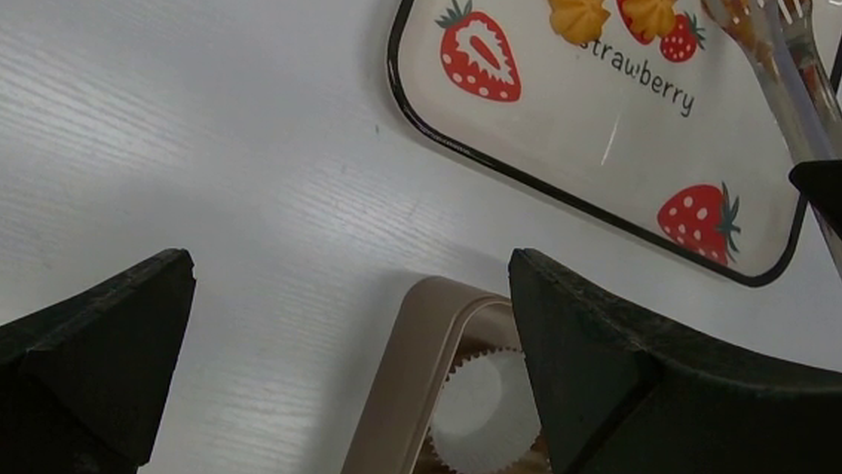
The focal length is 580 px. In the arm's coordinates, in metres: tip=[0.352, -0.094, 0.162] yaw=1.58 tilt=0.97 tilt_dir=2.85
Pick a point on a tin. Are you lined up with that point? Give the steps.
Tin: pixel (406, 427)
Spot straight below the gripper: (243, 236)
Error right in the picture ≈ 0.070 m
Error up in the picture ≈ -0.092 m
Picture right, in the arm's axes = (cos(yaw), sin(yaw)) = (cos(1.58), sin(1.58)) = (-0.009, 1.000)
Picture up, in the arm's axes = (-sin(yaw), cos(yaw)) = (-1.000, -0.009)
Move = error right * picture right + error up * picture up = 0.070 * (-0.009, 1.000) + (-0.092) * (-1.000, -0.009) = (0.091, 0.071) m
Goal = tip + move = (0.352, -0.094) + (0.091, 0.071) = (0.443, -0.023) m
Length of the move = sqrt(0.091^2 + 0.071^2) = 0.115 m
Lined up (within 0.02 m)? 0.115 >= 0.02, so no
